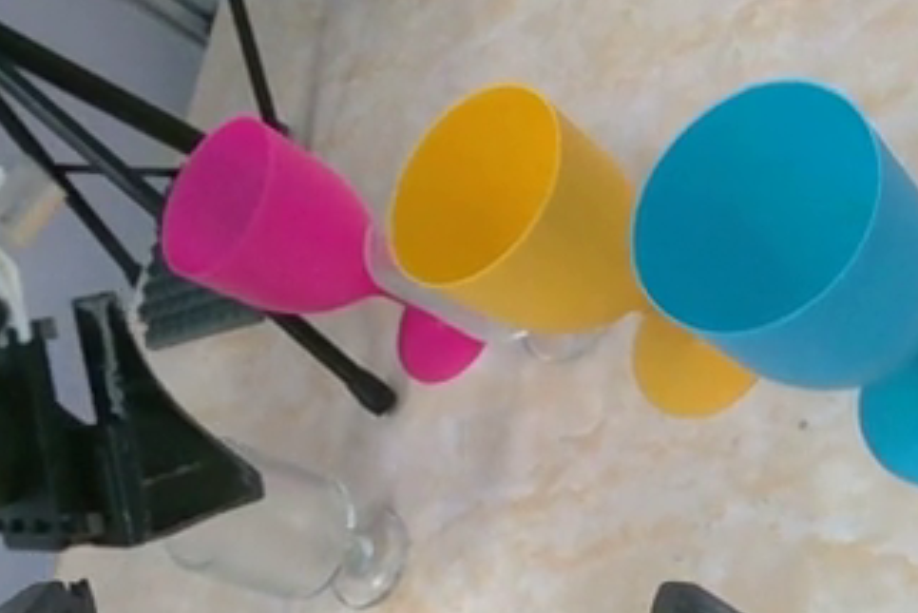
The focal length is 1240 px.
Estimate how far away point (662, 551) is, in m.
0.548
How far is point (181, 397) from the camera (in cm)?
86.7
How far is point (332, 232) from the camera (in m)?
0.592
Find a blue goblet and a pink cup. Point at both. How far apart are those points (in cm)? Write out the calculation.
Blue goblet: at (785, 238), depth ≈ 41.2 cm
Pink cup: at (266, 223), depth ≈ 56.1 cm
Offset across the image ≈ 19.2 cm
Depth offset = 56.1 − 41.2 = 14.9 cm
Distance = √(offset across the image² + depth offset²) = √(19.2² + 14.9²) = 24.3 cm
